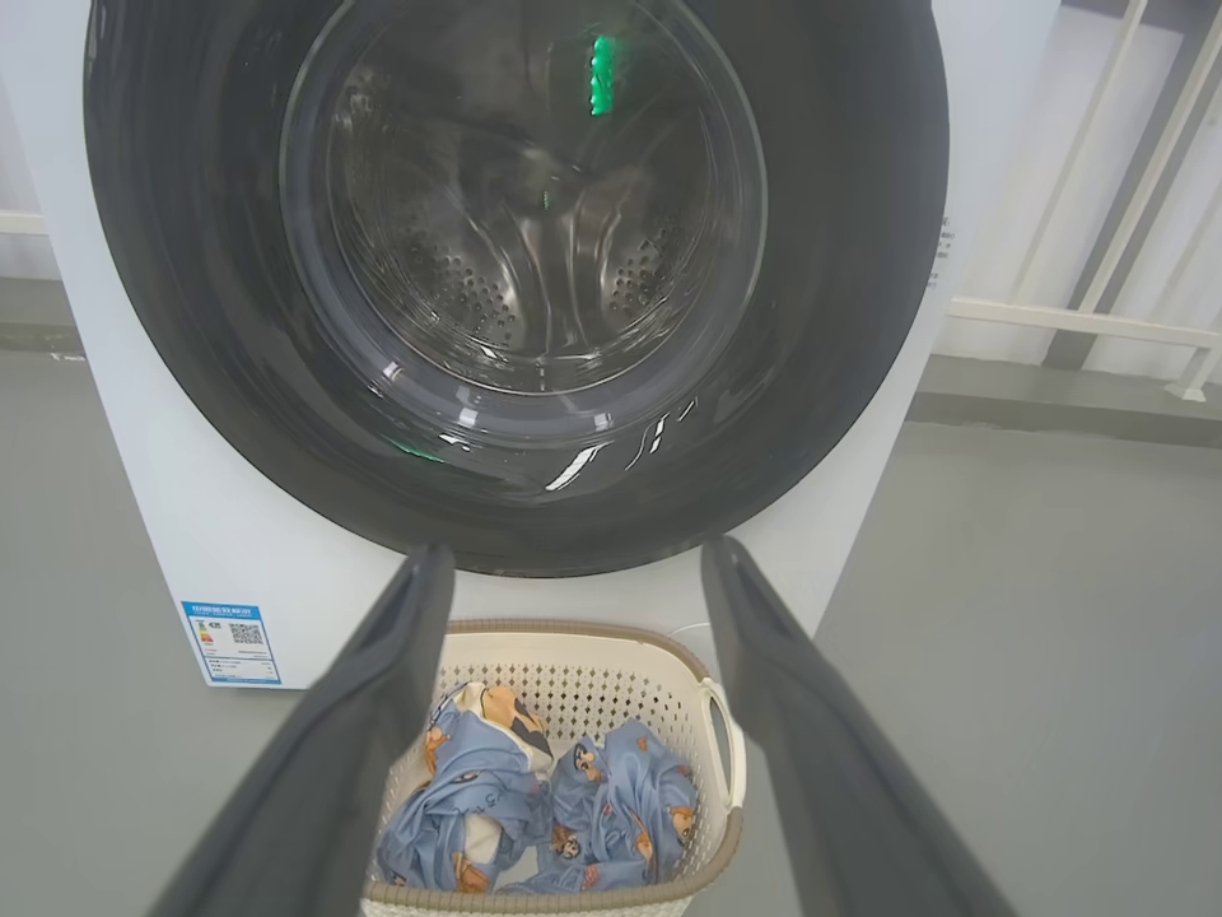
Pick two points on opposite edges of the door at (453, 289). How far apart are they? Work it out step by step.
True span ≈ 46.6 cm
Opposite edges: (125, 289), (926, 289)
Apparent span = 926 − 125 = 801 px
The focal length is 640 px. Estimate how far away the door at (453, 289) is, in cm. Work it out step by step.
Depth = focal length × true span ÷ apparent span = 640 × 46.6 ÷ 801 = 37.2 cm
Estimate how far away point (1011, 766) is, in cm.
62.3
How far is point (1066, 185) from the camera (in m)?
1.164
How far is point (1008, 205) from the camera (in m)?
1.185
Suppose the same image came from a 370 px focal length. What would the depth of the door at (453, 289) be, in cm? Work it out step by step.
Depth = focal length × true span ÷ apparent span = 370 × 46.6 ÷ 801 = 21.5 cm
